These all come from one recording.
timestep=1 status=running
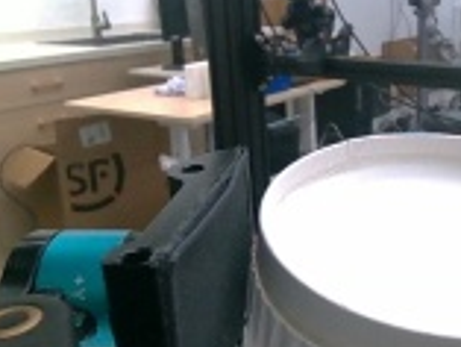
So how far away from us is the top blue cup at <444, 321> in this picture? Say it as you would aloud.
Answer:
seven centimetres
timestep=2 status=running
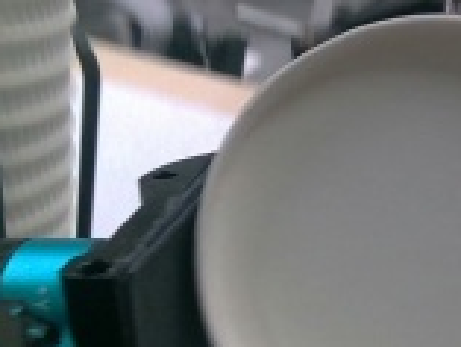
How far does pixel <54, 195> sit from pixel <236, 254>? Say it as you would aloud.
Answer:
nineteen centimetres
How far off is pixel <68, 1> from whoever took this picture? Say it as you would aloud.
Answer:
twenty-four centimetres
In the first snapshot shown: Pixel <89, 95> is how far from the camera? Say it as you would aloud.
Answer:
two hundred ninety-nine centimetres
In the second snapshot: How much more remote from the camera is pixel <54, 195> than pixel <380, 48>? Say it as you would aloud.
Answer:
eighteen centimetres
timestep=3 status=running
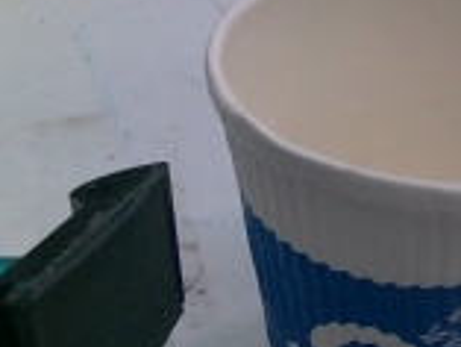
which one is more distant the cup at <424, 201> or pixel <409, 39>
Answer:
pixel <409, 39>
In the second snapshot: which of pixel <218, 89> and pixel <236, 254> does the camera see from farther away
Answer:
pixel <218, 89>
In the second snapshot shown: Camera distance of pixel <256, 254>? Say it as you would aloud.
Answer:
eight centimetres
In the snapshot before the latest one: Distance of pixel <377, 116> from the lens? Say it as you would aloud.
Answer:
eight centimetres
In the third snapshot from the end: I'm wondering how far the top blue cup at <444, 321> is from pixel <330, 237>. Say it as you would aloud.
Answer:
two centimetres
